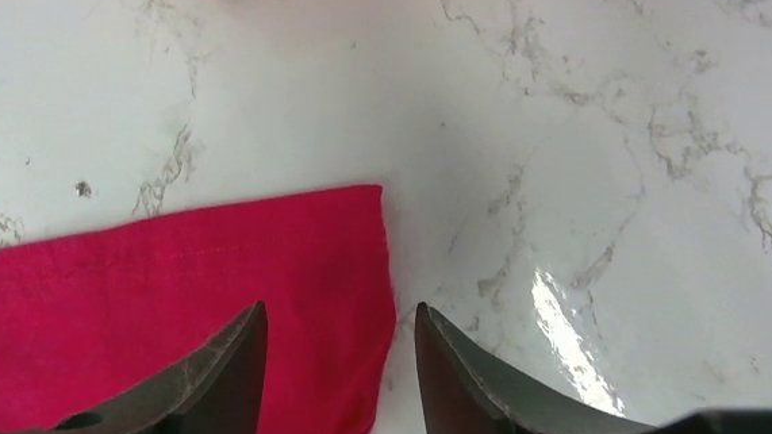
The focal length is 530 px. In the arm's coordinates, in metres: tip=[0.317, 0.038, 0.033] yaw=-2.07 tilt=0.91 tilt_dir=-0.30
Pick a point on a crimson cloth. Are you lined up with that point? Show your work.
Crimson cloth: pixel (38, 331)
Going straight down, the gripper lands at: (355, 312)
Offset right in the picture: about -0.119 m
Offset up in the picture: about -0.009 m
Picture right, in the arm's axes = (cos(yaw), sin(yaw)) = (cos(-2.07), sin(-2.07)) = (-0.479, -0.878)
Picture up, in the arm's axes = (-sin(yaw), cos(yaw)) = (0.878, -0.479)
Move = offset right * picture right + offset up * picture up = -0.119 * (-0.479, -0.878) + (-0.009) * (0.878, -0.479) = (0.049, 0.109) m
Goal = tip + move = (0.317, 0.038) + (0.049, 0.109) = (0.366, 0.147) m
Distance to move = sqrt(0.049^2 + 0.109^2) = 0.120 m
Lined up (within 0.02 m)? 0.120 >= 0.02, so no
